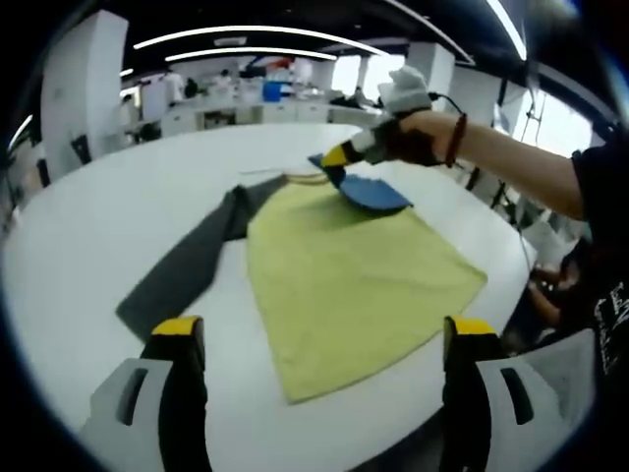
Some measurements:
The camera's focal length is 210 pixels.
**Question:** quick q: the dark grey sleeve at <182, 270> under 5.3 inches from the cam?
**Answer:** No

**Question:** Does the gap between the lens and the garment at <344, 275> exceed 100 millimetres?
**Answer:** Yes

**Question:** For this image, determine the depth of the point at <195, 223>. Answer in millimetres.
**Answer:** Close to 315 millimetres.

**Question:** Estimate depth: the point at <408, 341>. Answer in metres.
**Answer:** I'd estimate 0.204 metres.

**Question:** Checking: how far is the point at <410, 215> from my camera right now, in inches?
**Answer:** Somewhere near 16.3 inches.

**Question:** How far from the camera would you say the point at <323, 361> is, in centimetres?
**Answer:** 18.1 centimetres, roughly.

